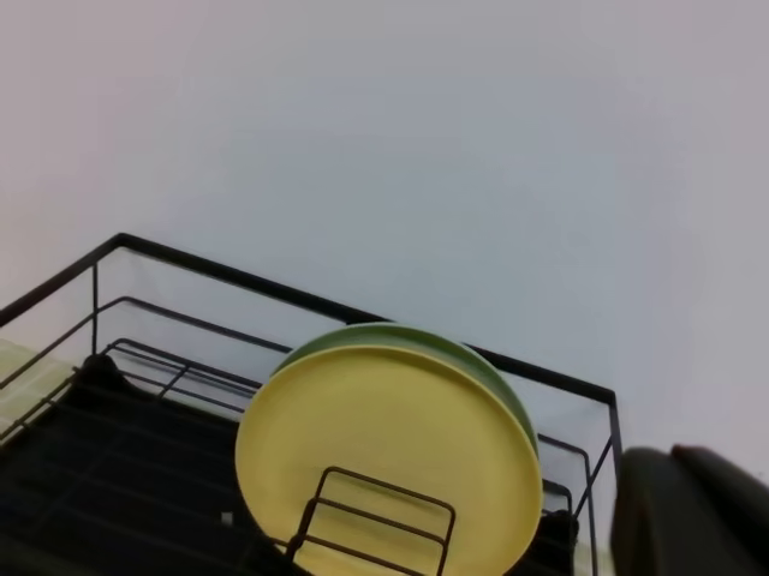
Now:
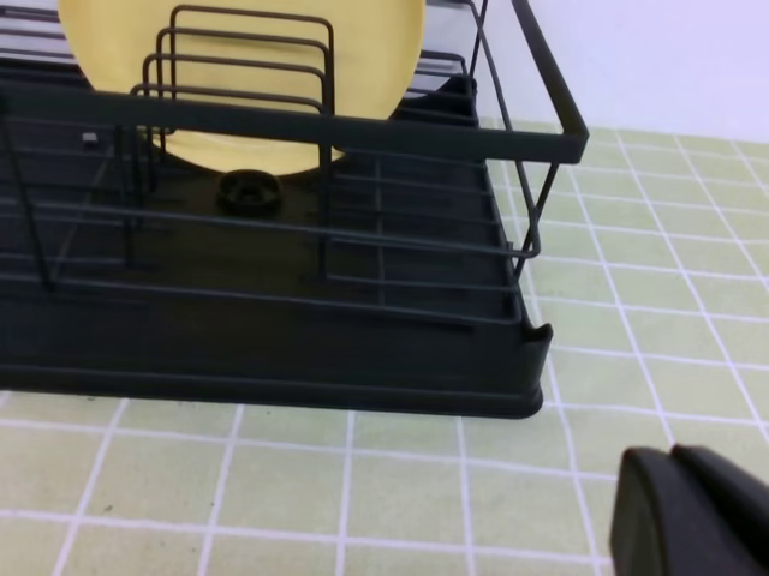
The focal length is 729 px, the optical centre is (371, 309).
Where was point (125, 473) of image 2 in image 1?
out of view
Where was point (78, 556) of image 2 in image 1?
out of view
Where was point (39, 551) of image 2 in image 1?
out of view
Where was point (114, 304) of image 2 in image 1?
out of view
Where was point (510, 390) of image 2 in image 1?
out of view
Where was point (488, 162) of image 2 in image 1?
out of view
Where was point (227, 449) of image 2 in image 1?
out of view
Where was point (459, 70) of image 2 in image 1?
[565, 506]
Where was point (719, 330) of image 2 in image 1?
out of view
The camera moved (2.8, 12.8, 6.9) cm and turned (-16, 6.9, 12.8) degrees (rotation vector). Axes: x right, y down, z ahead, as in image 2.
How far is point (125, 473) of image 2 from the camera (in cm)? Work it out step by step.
Same point in image 1: out of view, so can't triangulate
Depth by eye ≈ 28.0 cm
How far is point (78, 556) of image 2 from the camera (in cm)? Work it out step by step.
Same point in image 1: out of view, so can't triangulate
Depth by eye ≈ 25.3 cm
